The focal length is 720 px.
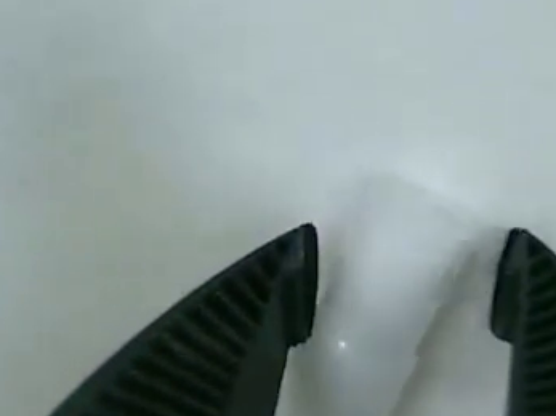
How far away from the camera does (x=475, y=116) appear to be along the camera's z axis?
0.118 metres

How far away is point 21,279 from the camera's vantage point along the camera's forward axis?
157 millimetres

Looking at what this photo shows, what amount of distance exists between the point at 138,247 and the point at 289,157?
3.7 centimetres

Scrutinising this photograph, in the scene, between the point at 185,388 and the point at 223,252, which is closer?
the point at 185,388

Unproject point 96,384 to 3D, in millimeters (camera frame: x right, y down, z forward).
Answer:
(-24, 24, 102)

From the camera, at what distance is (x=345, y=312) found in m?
0.136

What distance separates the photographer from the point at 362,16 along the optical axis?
0.119m

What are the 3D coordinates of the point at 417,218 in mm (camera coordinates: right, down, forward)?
(25, 2, 126)

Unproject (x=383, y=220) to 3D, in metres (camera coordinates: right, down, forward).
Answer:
(0.019, 0.002, 0.128)

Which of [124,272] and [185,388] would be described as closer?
[185,388]

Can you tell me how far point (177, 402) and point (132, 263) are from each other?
0.052m

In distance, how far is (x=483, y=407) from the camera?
0.436 ft

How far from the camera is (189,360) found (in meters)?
0.105

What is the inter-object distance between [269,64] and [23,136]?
0.053m

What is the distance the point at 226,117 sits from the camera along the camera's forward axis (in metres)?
0.132

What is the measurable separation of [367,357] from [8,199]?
0.078 meters

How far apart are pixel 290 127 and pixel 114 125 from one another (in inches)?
1.36

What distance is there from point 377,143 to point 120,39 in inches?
2.00

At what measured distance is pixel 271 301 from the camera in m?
0.117

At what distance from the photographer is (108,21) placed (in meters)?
0.135
